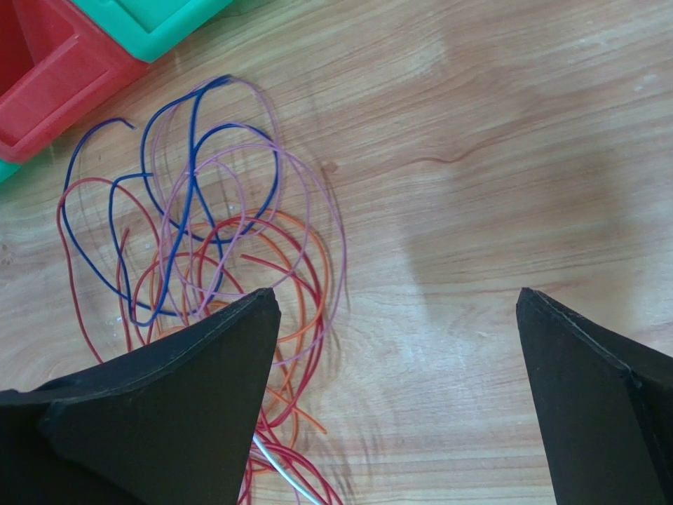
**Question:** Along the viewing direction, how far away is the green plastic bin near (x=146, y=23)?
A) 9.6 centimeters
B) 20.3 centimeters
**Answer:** B)

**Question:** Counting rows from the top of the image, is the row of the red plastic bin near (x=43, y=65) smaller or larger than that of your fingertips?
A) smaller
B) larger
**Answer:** A)

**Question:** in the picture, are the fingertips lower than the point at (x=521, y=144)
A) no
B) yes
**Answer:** B)

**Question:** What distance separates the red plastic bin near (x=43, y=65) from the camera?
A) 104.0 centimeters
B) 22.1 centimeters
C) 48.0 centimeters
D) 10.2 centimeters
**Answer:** B)

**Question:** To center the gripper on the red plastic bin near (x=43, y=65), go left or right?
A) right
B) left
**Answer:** B)

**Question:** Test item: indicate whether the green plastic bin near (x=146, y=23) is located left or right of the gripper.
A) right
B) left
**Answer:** B)

